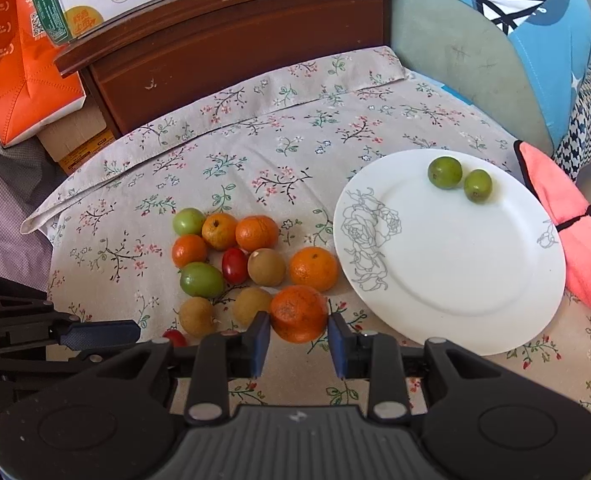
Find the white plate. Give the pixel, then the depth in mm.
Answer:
(462, 282), 212 mm

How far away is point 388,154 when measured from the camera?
1.028ft

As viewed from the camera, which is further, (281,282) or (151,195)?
(151,195)

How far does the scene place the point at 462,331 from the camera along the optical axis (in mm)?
183

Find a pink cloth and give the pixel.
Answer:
(576, 232)

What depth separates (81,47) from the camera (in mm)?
241

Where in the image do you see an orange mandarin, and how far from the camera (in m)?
[298,313], 0.137 m

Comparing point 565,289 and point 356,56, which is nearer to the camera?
point 565,289

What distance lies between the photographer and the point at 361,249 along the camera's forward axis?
23.1cm

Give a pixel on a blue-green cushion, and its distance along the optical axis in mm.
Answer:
(491, 38), 279 mm

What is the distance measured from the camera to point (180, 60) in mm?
329

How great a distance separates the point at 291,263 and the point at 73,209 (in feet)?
1.009

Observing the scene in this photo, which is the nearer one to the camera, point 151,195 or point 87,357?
point 87,357

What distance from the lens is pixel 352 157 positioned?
31.2 cm

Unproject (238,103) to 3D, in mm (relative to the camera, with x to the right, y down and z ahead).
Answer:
(-73, -174, 371)

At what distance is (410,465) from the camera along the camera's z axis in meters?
0.040

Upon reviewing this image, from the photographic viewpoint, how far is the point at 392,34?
440mm

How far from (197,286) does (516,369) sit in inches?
9.58

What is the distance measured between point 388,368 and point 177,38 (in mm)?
400

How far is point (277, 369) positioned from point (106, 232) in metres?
0.234

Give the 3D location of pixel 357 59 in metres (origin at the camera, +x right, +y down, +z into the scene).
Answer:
(0.091, -0.267, 0.402)
